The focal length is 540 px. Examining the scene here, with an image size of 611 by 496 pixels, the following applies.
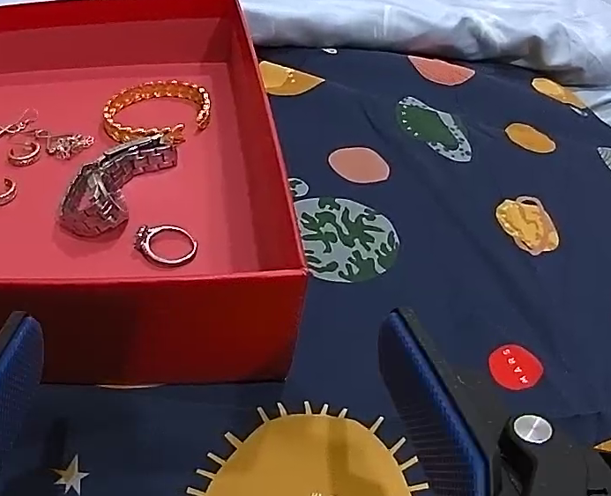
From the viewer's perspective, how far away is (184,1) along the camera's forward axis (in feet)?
0.98

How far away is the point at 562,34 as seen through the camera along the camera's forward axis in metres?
0.38

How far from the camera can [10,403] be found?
0.09 metres

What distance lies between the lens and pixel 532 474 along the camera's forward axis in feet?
0.23

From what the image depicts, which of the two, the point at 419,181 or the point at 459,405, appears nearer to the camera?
the point at 459,405

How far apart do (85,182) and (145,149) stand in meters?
0.04

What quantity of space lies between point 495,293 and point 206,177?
0.445 ft

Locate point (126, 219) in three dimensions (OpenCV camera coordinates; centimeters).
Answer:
(-7.1, -1.1, 21.1)

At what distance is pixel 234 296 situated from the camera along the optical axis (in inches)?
5.43

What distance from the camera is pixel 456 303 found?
204 millimetres

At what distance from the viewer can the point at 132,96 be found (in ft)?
0.94

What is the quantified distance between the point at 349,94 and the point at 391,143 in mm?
49

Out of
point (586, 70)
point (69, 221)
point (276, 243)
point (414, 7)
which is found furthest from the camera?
point (586, 70)

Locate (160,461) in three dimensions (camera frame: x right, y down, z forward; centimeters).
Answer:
(-3.9, 6.3, 14.6)

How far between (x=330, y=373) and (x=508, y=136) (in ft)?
0.66

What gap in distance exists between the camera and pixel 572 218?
0.25m

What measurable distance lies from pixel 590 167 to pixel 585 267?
9.2 centimetres

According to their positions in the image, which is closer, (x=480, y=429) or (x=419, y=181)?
(x=480, y=429)

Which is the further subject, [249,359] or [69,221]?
[69,221]

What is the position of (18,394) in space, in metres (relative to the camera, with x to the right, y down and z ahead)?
(-0.055, 0.030, 0.094)

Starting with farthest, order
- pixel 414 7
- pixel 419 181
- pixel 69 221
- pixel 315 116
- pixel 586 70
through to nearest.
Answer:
pixel 586 70 > pixel 414 7 > pixel 315 116 > pixel 419 181 > pixel 69 221

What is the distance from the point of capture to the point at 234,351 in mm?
156

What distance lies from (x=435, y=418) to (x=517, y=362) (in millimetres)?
111
